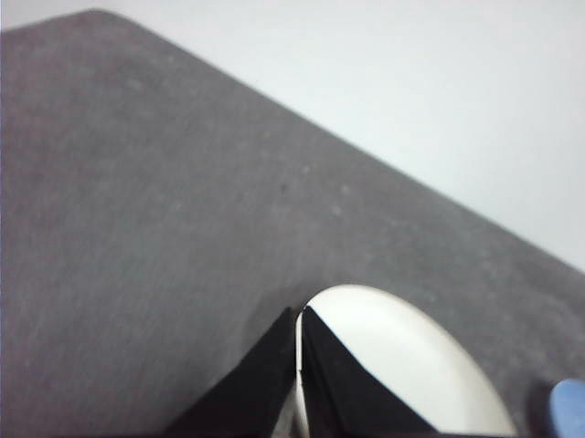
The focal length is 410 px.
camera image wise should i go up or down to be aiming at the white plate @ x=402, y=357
Down.
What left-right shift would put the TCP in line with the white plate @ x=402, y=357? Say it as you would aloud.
Eighty-nine millimetres right.
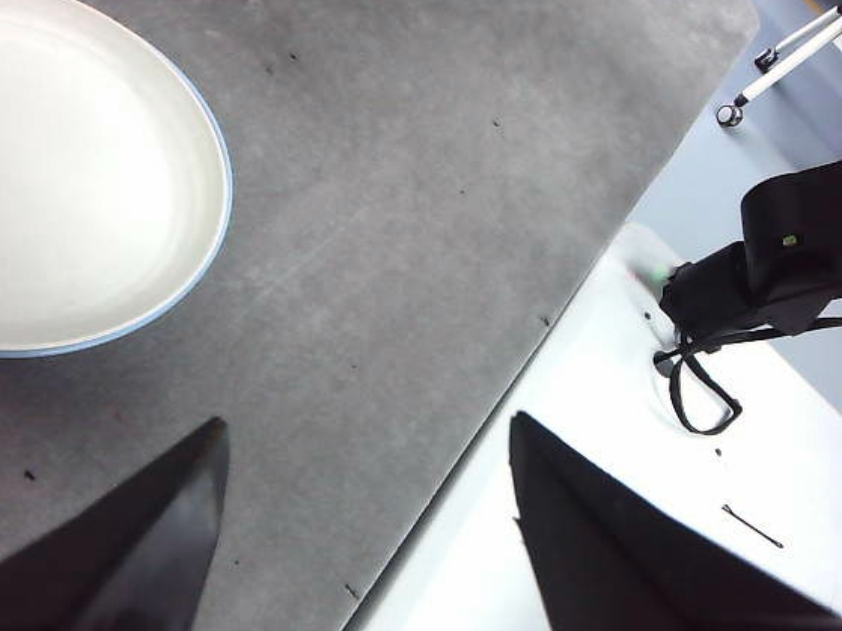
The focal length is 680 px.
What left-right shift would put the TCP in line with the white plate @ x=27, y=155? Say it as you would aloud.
One hundred sixty-seven millimetres left.
